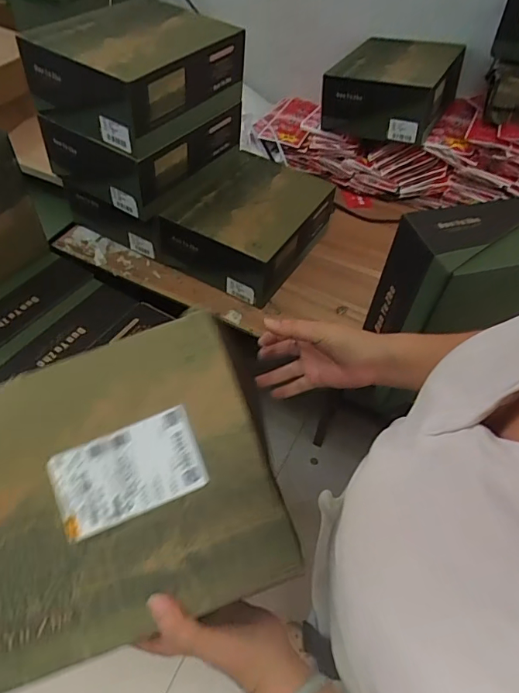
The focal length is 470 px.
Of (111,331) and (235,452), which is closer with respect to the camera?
(235,452)

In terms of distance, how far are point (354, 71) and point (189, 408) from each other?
1046 mm

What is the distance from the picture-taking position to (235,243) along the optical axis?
909 mm

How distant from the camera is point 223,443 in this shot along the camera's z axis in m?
0.426

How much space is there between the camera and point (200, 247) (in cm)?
94.3

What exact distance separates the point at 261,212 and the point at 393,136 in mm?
427

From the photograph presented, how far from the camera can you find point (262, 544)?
1.293 feet

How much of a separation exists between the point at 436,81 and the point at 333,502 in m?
0.975

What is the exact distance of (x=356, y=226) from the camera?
1.174 m

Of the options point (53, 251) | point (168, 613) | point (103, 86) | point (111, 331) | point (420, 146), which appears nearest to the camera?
point (168, 613)

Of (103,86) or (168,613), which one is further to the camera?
(103,86)

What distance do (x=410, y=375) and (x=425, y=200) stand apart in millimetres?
885

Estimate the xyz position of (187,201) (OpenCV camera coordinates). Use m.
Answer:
(-0.151, -0.303, 0.989)

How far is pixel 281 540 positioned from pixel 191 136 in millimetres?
802

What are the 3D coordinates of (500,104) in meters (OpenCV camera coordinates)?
(0.540, -0.544, 1.066)

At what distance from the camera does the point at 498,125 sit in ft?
3.631

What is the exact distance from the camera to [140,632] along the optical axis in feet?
1.264

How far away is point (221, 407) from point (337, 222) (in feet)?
2.824

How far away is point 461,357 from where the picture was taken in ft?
1.163

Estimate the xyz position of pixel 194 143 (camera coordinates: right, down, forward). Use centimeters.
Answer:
(-13.0, -40.8, 95.2)

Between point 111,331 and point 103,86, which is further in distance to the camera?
point 111,331

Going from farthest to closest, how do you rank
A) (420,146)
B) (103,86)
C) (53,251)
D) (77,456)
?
(420,146)
(53,251)
(103,86)
(77,456)

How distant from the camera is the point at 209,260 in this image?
95.4 cm
